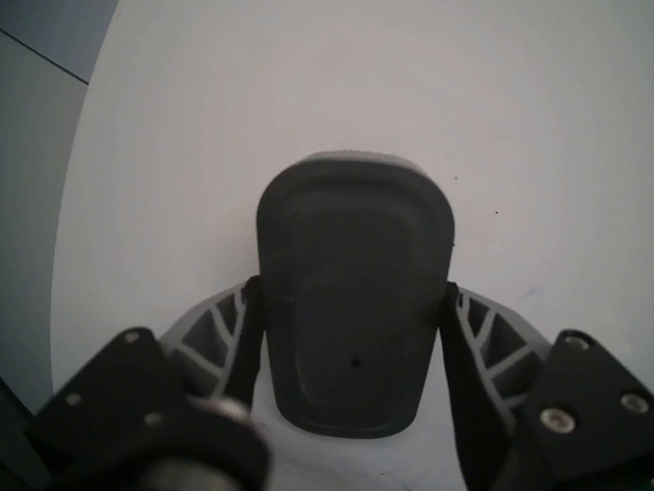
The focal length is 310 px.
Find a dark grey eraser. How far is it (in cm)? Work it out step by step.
Position in the image: (355, 298)
Endpoints: (262, 290), (441, 300)
Apparent size = √((441 − 262)² + (300 − 290)²) = 179 px
True size ≈ 5.8 cm
Distance from the camera = focal length × true size ÷ apparent size = 310 × 5.8 ÷ 179 = 10.0 cm
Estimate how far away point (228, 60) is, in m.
0.128
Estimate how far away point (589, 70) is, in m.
0.110
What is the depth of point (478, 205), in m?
0.125
